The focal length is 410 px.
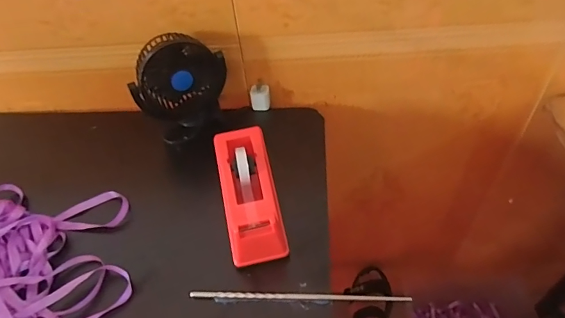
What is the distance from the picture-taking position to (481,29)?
21.46 inches

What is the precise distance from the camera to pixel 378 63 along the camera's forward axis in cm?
60.2

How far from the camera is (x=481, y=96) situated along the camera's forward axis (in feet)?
2.04

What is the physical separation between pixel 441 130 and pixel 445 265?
589mm

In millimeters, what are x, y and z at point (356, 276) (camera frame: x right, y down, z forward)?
(189, 299, 1043)

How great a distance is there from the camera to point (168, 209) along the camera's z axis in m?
0.53

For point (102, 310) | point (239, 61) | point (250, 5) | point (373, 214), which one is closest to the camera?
point (102, 310)

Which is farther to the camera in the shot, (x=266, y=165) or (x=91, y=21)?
(x=91, y=21)

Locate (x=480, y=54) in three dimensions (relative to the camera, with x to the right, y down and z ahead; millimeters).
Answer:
(280, -148, 571)

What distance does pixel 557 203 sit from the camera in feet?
3.00

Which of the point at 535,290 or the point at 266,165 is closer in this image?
the point at 266,165

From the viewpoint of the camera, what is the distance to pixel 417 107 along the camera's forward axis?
657 mm

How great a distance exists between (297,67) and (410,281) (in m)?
0.78

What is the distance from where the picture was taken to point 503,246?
1.02 metres

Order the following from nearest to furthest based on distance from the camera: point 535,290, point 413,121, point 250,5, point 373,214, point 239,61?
point 250,5 → point 239,61 → point 413,121 → point 373,214 → point 535,290

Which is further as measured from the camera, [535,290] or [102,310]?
[535,290]

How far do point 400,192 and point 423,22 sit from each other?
1.231ft

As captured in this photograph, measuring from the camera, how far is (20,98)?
652 millimetres

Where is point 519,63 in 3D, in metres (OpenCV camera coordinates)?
(0.338, -0.137, 0.577)

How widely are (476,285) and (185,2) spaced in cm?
104.1

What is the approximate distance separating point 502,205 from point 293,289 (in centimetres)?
61.4

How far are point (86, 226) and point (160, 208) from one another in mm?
90

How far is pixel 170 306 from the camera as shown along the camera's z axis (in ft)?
1.41
